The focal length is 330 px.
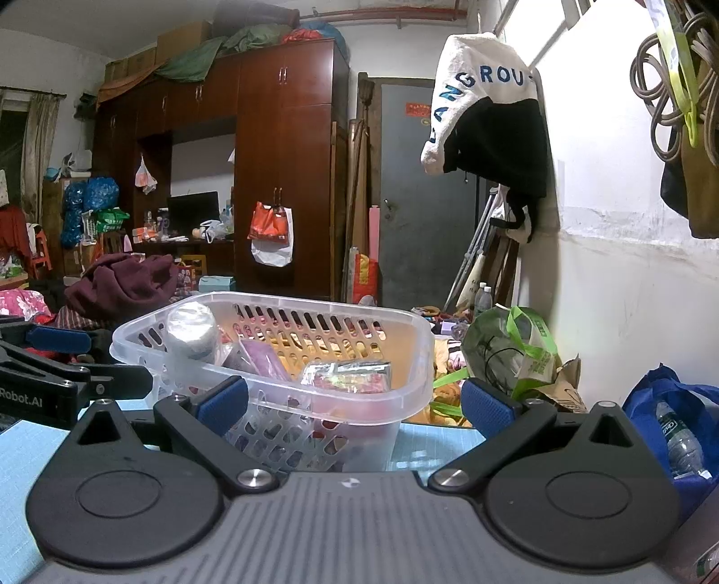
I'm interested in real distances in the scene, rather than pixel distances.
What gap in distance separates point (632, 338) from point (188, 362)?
78.7 cm

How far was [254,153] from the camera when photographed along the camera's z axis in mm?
2287

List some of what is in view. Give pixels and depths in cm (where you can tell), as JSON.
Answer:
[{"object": "wrapped white roll", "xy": [191, 330], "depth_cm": 22.6}, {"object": "pink packet", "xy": [260, 359], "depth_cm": 24.8}, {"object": "green-handled bag", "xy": [512, 351]}, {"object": "clear slotted plastic basket", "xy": [414, 354]}]

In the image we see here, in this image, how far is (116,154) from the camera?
2462 mm

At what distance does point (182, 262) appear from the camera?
8.549ft

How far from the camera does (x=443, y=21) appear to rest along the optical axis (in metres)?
2.19

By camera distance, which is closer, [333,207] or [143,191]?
[333,207]

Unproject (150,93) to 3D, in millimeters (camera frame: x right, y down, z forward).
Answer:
(-1937, -1943, 2246)

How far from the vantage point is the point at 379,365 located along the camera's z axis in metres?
0.35

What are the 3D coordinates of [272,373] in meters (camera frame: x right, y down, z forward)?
(-0.062, 0.054, 0.239)

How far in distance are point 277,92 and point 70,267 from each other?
8.229ft

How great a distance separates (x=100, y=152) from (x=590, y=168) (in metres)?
3.96

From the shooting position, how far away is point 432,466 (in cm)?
30.1

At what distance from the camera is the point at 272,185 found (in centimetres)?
233.2

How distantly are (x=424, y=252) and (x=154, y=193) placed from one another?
2639mm

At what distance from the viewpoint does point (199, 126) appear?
2381 millimetres

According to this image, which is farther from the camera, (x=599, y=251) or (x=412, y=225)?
(x=412, y=225)

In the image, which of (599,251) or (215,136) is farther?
(215,136)
